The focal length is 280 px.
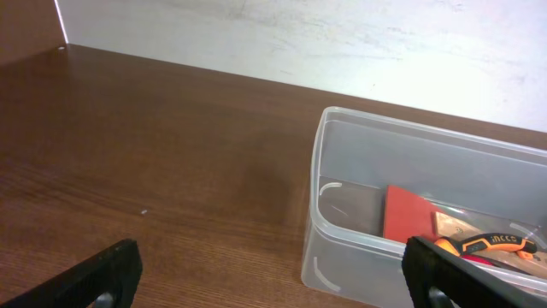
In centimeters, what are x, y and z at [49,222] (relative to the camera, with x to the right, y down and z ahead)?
(-23.0, 7.0, 28.0)

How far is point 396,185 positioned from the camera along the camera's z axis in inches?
14.48

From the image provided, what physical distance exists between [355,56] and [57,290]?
59.4cm

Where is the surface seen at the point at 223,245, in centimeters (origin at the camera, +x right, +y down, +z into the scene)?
(-5.3, 9.3, 28.4)

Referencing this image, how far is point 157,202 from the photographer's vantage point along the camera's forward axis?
12.49 inches

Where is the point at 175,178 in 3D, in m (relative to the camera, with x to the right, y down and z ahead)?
(-0.126, 0.030, 0.351)

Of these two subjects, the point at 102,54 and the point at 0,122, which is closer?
the point at 0,122

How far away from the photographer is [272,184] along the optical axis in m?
0.363

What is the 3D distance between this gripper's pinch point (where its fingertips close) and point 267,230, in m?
0.215

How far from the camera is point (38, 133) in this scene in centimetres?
38.8

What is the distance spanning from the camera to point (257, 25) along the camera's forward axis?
0.560 m

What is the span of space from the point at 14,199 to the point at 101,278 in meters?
0.326

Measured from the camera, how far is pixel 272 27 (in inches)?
22.00

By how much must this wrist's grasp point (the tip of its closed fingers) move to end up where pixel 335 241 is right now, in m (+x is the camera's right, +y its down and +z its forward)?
(0.048, 0.034, 0.122)

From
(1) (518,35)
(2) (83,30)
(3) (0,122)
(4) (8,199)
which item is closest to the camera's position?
(4) (8,199)

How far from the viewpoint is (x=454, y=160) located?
331 millimetres

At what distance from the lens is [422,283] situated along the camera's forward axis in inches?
3.35

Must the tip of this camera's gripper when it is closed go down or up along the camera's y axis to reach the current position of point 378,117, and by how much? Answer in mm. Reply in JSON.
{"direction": "up", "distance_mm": 77}

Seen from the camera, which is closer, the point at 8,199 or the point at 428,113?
the point at 8,199

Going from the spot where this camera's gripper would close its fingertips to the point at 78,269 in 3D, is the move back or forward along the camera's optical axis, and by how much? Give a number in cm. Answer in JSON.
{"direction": "back", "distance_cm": 2.6}

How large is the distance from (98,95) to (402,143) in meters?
0.499

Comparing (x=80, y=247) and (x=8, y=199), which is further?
(x=8, y=199)

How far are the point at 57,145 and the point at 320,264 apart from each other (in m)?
0.376

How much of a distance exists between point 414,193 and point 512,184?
4.29 inches

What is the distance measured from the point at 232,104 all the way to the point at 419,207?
350mm

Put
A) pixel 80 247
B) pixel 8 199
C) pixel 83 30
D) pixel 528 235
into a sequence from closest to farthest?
pixel 80 247
pixel 8 199
pixel 528 235
pixel 83 30

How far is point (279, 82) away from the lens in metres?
0.622
